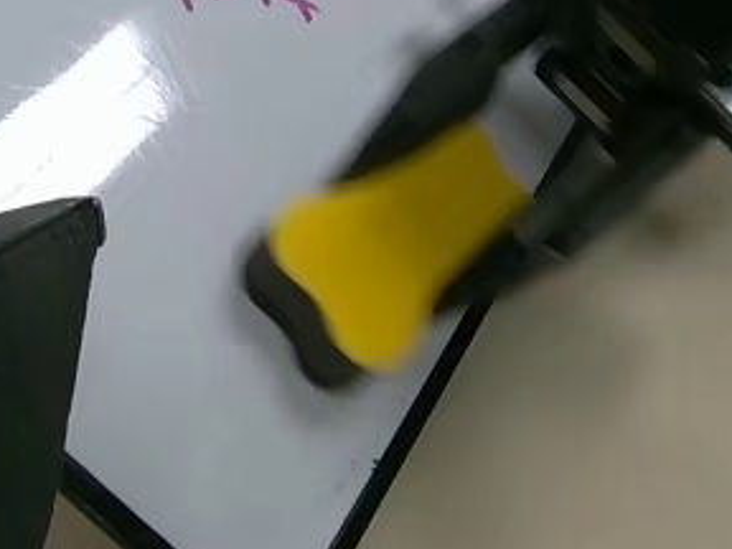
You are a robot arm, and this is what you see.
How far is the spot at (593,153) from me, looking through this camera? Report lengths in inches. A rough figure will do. Maybe 9 inches.
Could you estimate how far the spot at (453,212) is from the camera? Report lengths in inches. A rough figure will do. Looks like 9 inches.
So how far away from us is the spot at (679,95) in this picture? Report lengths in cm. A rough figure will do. I'd estimate 21 centimeters.
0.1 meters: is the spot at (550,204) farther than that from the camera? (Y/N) Y
